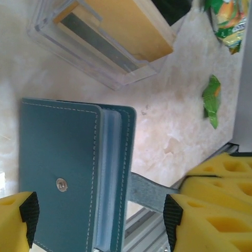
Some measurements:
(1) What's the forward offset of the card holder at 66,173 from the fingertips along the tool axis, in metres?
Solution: That'd be 0.034 m.
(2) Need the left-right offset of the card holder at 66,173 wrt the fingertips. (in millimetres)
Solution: It comes to 22 mm left.
